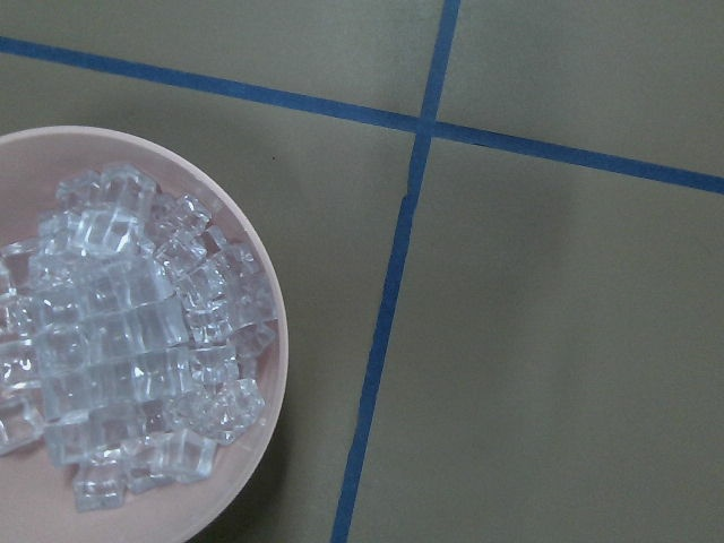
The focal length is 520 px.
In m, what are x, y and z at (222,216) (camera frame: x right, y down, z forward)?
(-0.072, -0.027, 0.267)

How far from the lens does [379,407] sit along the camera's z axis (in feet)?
1.07

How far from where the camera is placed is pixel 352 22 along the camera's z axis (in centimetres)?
33.0

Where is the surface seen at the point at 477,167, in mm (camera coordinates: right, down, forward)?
(71, -64, 326)

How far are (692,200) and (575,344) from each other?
11.5 cm

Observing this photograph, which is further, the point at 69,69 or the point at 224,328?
the point at 69,69

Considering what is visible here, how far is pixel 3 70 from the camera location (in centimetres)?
33.5

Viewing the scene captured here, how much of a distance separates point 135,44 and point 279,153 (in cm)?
11.7

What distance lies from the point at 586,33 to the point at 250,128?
0.717ft

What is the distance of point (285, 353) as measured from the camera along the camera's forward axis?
232mm

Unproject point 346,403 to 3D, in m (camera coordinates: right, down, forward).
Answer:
(-0.010, 0.083, 0.326)

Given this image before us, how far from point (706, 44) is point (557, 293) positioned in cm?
18.1

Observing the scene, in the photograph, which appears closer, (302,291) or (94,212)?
(94,212)

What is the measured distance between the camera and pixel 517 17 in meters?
0.33

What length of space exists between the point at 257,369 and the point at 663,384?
24.6 centimetres

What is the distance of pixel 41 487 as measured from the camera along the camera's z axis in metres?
0.28

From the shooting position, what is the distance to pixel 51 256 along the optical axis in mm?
273

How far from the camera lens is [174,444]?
274 mm

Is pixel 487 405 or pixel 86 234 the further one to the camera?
pixel 487 405

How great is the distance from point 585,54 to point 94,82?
31.1 centimetres

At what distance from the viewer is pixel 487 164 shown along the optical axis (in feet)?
1.07
